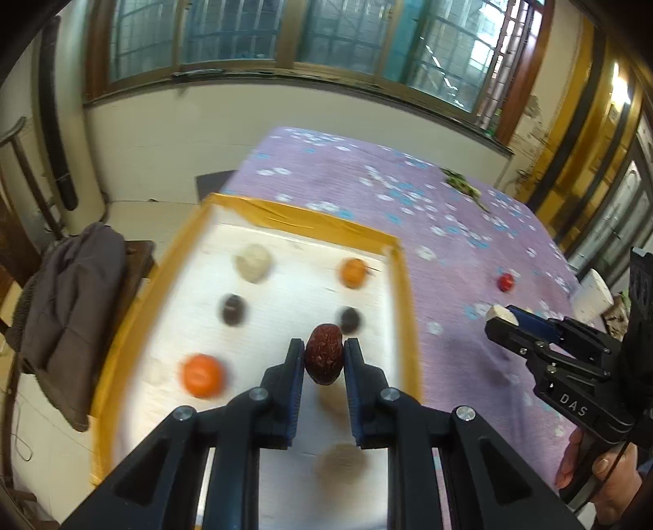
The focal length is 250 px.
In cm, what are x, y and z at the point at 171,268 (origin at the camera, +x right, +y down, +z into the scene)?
(-14.0, -1.1, 20.3)

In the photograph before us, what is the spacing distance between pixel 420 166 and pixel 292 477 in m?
0.690

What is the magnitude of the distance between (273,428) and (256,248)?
0.634 feet

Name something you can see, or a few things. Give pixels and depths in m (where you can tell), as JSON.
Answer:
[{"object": "white cup", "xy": [593, 297]}, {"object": "grey garment", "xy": [69, 318]}, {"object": "yellow-rimmed tray", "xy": [301, 221], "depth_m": 0.284}, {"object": "wrinkled dark-red date", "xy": [323, 353], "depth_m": 0.114}]

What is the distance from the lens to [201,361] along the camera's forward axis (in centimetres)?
15.9

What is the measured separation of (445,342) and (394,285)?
0.089 meters

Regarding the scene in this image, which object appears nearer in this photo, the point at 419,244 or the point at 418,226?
the point at 419,244

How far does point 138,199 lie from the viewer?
4.532ft

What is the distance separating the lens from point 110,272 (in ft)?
1.517

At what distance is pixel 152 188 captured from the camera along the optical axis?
52.37 inches

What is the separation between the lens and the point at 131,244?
577mm

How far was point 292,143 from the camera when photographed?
501 mm

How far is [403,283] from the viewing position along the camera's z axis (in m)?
0.249

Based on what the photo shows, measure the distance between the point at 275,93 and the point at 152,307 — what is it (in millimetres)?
1219

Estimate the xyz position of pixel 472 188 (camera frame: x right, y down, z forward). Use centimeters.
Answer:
(39.0, -24.0, 53.4)

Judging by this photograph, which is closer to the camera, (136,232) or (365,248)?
(365,248)

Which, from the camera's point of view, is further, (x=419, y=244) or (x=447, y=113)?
(x=447, y=113)

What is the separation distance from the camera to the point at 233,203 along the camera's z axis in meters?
0.266
